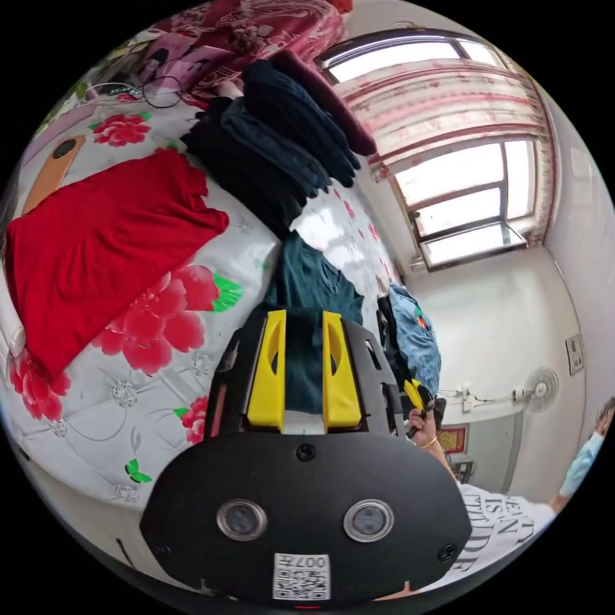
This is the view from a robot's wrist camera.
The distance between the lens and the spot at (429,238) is 2106 mm.
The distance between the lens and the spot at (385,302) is 1069 mm.
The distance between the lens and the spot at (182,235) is 223 mm.
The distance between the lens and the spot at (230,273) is 312 mm.
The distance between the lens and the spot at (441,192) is 1518 mm.
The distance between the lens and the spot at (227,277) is 306 mm.
